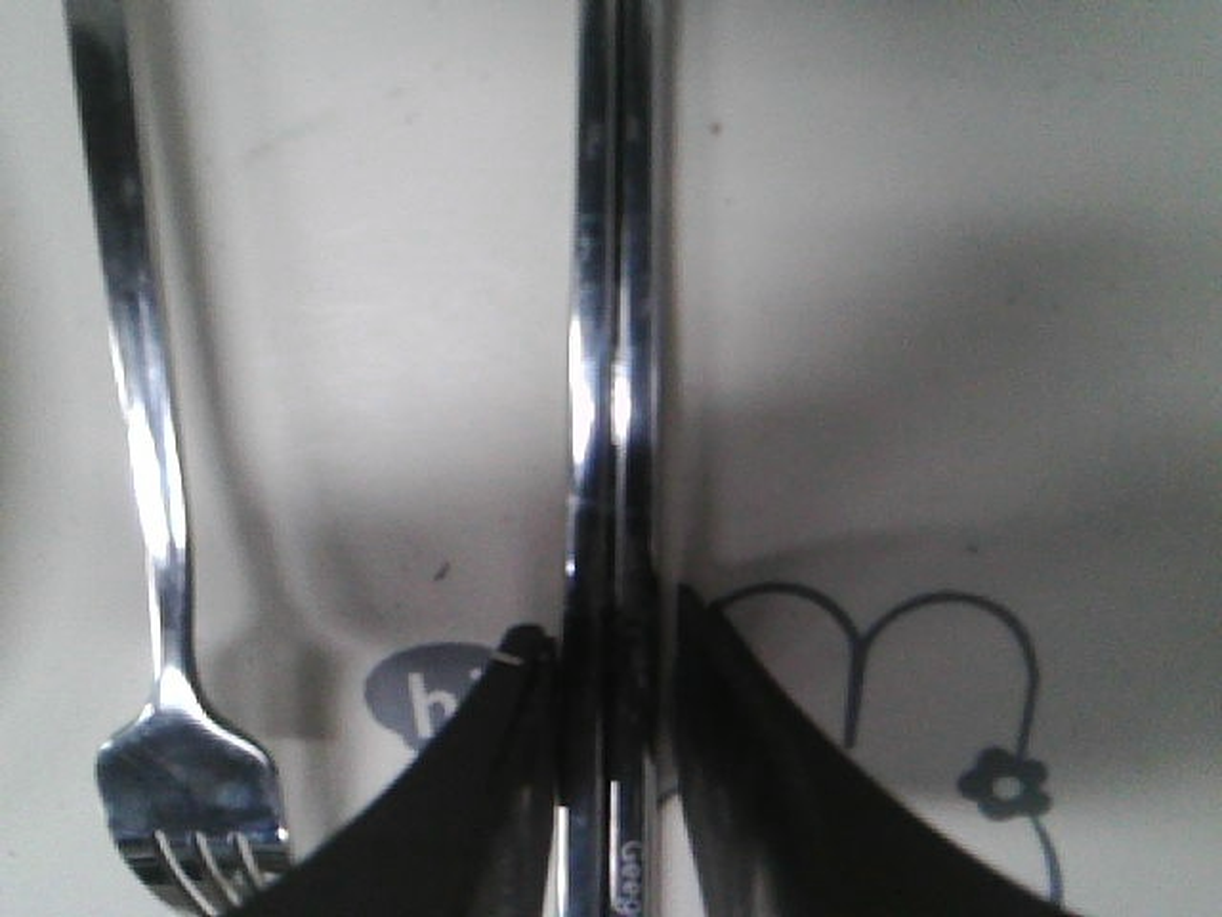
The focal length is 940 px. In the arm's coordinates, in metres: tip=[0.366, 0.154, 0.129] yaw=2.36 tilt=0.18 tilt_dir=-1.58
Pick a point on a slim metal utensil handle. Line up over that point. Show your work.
Slim metal utensil handle: pixel (100, 125)
Spot straight below the gripper: (634, 671)
Offset right in the image: about -0.060 m
Offset up in the image: about 0.069 m
Image right, in the arm's axes = (cos(yaw), sin(yaw)) = (cos(2.36), sin(2.36)) = (-0.710, 0.704)
Image up, in the arm's axes = (-sin(yaw), cos(yaw)) = (-0.704, -0.710)
Move = offset right * image right + offset up * image up = -0.060 * (-0.710, 0.704) + 0.069 * (-0.704, -0.710) = (-0.006, -0.091) m
Goal = tip + move = (0.366, 0.154) + (-0.006, -0.091) = (0.360, 0.063) m
Distance to move = sqrt((-0.006)^2 + (-0.091)^2) = 0.091 m
Already lined up (within 0.02 m)? 0.091 >= 0.02, so no
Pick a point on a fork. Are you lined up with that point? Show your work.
Fork: pixel (188, 788)
Spot straight below the gripper: (634, 671)
Offset right in the image: about -0.055 m
Offset up in the image: about -0.011 m
Image right, in the arm's axes = (cos(yaw), sin(yaw)) = (cos(2.36), sin(2.36)) = (-0.710, 0.704)
Image up, in the arm's axes = (-sin(yaw), cos(yaw)) = (-0.704, -0.710)
Move = offset right * image right + offset up * image up = -0.055 * (-0.710, 0.704) + (-0.011) * (-0.704, -0.710) = (0.047, -0.031) m
Goal = tip + move = (0.366, 0.154) + (0.047, -0.031) = (0.413, 0.123) m
Distance to move = sqrt(0.047^2 + (-0.031)^2) = 0.056 m
Lined up (within 0.02 m)? 0.056 >= 0.02, so no
